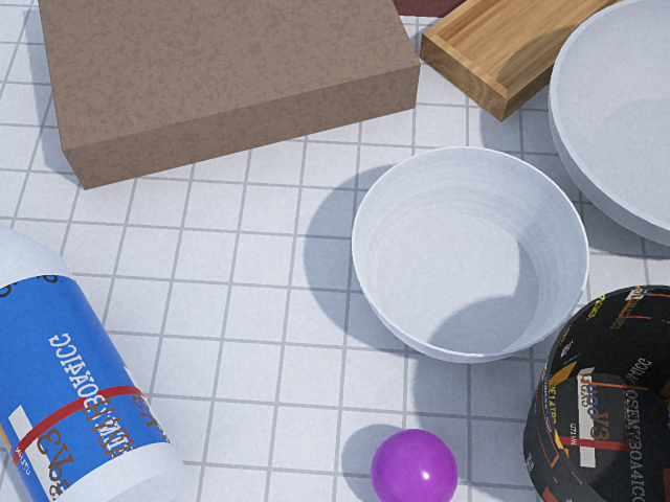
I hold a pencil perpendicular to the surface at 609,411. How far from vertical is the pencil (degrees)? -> about 0°
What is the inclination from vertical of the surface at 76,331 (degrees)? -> about 46°
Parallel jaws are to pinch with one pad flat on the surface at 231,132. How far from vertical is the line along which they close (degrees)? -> about 90°
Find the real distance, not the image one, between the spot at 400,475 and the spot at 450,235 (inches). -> about 6.1 inches
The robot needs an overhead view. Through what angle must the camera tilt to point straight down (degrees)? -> about 27°
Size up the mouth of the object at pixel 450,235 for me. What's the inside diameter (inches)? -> about 4.7 inches
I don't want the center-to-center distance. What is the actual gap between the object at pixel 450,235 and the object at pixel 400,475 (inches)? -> about 1.5 inches
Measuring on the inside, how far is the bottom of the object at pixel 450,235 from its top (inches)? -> about 1.9 inches
